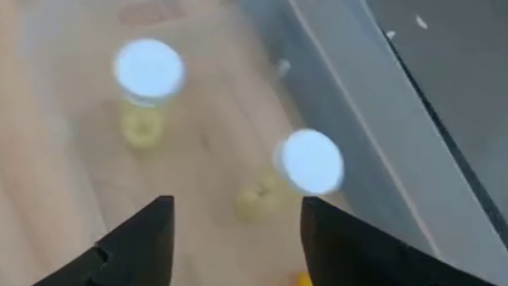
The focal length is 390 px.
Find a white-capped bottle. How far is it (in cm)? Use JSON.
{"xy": [150, 69], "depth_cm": 15.7}
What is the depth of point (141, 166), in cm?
21.1
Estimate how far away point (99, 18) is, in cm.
23.7
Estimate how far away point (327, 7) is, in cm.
19.3
